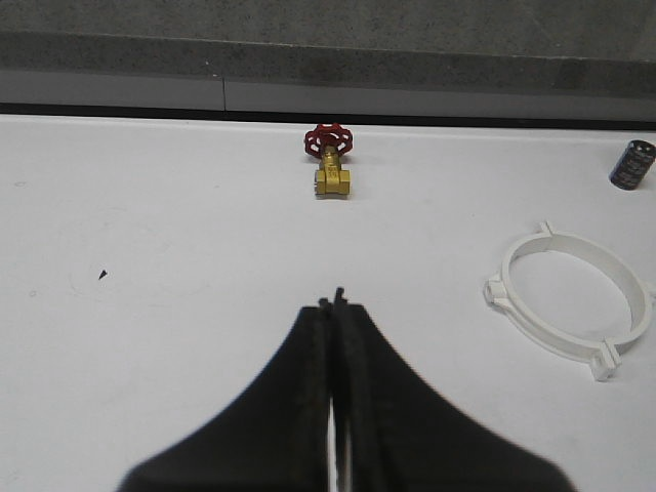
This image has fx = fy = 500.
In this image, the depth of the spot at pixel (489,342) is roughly 398 mm.
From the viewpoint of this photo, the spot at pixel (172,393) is 349 mm away.
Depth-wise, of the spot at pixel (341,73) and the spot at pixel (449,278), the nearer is the spot at pixel (449,278).
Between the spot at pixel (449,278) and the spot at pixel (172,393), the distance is 243 mm.
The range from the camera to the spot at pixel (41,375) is 351 mm.
